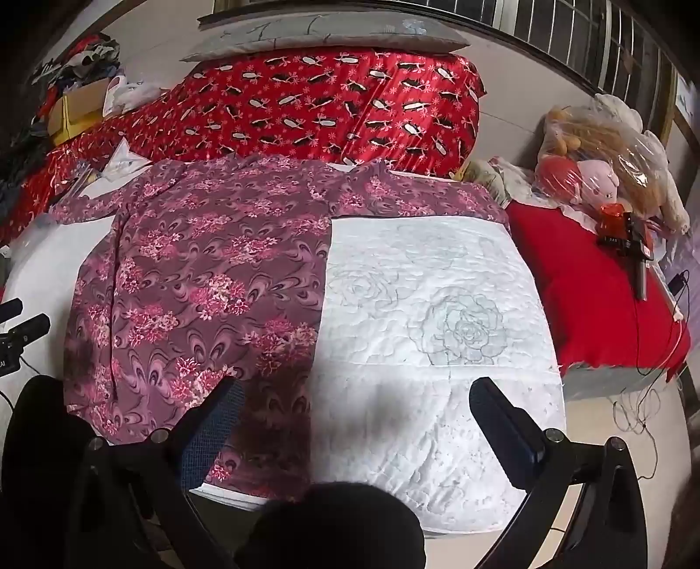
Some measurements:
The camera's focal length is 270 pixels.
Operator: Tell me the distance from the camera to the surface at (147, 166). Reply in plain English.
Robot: I'd estimate 560 millimetres.
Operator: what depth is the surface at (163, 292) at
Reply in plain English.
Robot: 271 millimetres or so.
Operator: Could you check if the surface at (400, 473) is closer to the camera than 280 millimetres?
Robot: yes
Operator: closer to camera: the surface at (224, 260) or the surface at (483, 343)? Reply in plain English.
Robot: The surface at (483, 343) is nearer.
